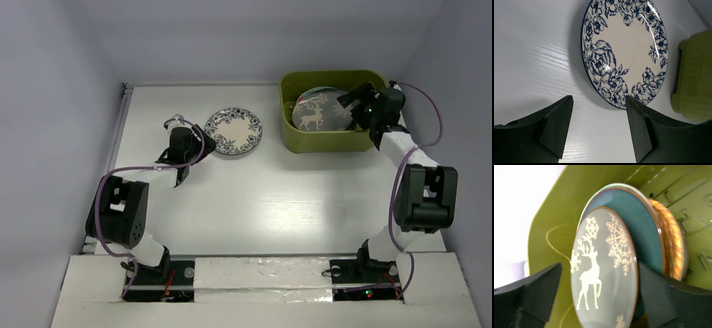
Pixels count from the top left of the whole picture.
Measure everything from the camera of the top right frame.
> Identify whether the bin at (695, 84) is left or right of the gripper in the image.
The bin at (695, 84)? right.
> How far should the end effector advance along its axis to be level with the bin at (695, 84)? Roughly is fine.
0.11 m along the approach axis.
